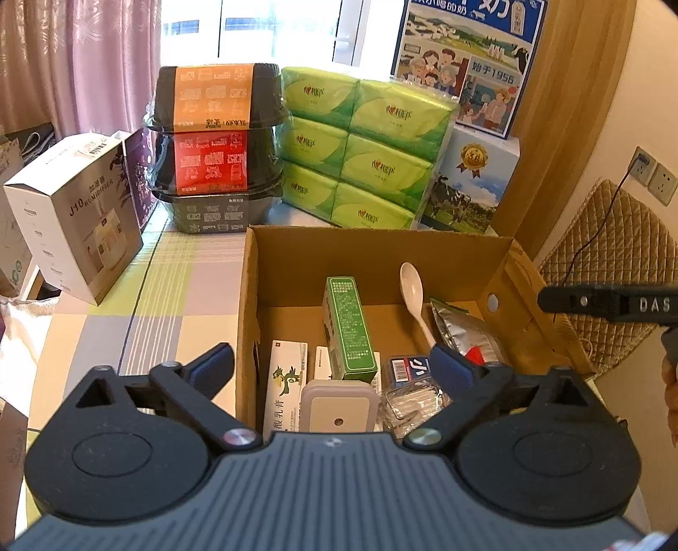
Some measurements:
Does the camera see the blue milk carton box at pixel (470, 182) from a shorter distance than pixel (113, 243)?
Answer:
No
Compute the depth of the white spoon at pixel (413, 288) in camera coordinates. Answer in mm. Roughly is fine.
Answer:
364 millimeters
How far does the open cardboard box at pixel (280, 271) sit from the white medicine box at pixel (286, 386) (mm)? Roughly is fine.
Answer:
127 millimeters
i need the depth for the green carton at pixel (350, 326)
Answer in mm. Roughly is fine.
Answer:
298 millimeters
